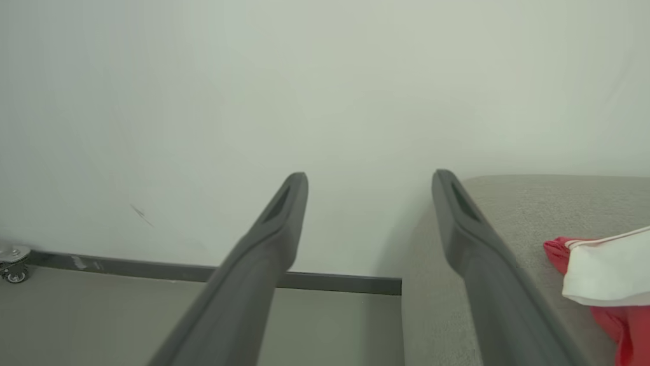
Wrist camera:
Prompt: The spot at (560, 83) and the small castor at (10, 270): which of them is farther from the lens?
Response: The small castor at (10, 270).

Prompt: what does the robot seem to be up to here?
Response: maybe handling cloth on a sofa

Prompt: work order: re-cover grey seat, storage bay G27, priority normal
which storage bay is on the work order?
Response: bay G27

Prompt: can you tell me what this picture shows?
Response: two grey gripper fingers point toward a plain pale wall, with a grey padded surface holding red and white cloth on the right and a small wheel on the floor at the left.

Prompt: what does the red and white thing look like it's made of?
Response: it looks like it's made of fabric.

